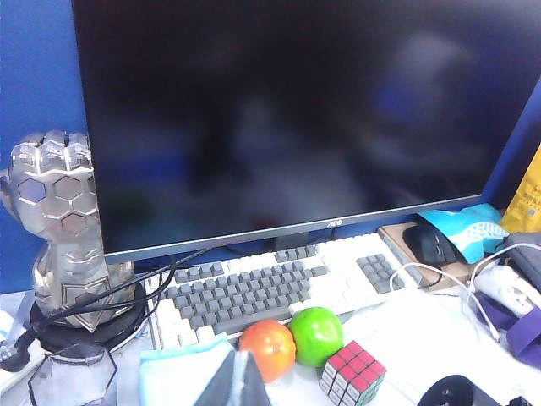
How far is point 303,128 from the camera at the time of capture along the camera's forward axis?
17.12 inches

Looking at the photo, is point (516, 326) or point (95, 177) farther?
point (516, 326)

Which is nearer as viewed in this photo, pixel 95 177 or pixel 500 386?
pixel 95 177

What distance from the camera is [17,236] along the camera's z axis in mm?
529

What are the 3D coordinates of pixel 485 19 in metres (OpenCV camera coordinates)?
(0.247, -0.219, 0.458)

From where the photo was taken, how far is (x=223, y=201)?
447 mm

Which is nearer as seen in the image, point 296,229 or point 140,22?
point 140,22

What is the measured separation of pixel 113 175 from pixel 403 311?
1.685 feet

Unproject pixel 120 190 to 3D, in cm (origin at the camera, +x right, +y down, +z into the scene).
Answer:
(-15.7, -1.3, 38.5)

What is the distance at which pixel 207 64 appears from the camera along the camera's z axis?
34.9cm

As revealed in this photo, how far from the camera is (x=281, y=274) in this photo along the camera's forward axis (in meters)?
0.630

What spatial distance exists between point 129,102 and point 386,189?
14.64 inches

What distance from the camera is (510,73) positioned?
0.532 metres

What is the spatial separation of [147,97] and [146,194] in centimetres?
10.3

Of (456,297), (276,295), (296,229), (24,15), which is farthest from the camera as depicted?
(456,297)

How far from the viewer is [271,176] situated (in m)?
0.455

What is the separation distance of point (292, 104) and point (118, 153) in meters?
0.183

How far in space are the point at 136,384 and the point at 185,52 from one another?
0.407 metres

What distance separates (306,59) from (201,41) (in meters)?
0.109

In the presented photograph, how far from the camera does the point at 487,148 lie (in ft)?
2.009

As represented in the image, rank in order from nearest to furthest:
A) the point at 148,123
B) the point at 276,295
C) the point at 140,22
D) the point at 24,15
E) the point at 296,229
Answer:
the point at 140,22
the point at 148,123
the point at 24,15
the point at 296,229
the point at 276,295

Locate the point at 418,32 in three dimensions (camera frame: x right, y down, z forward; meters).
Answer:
(0.156, -0.190, 0.428)

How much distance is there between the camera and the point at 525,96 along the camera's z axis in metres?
0.576
